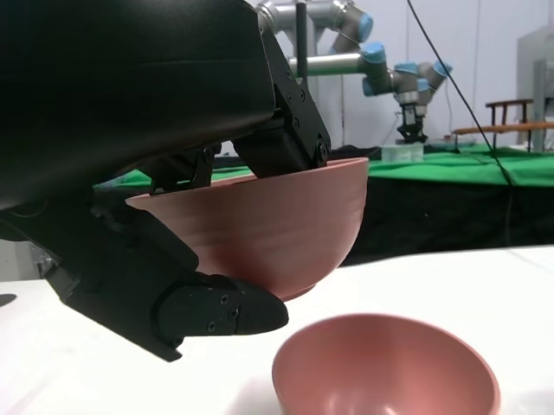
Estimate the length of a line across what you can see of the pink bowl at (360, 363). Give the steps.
Actual size ≈ 11.8 cm
Edge pixels: (273, 364), (486, 364)
Size in pixels = 486 - 273 = 213 px
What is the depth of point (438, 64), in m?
1.321
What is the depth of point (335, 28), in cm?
165.2
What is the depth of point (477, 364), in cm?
19.0
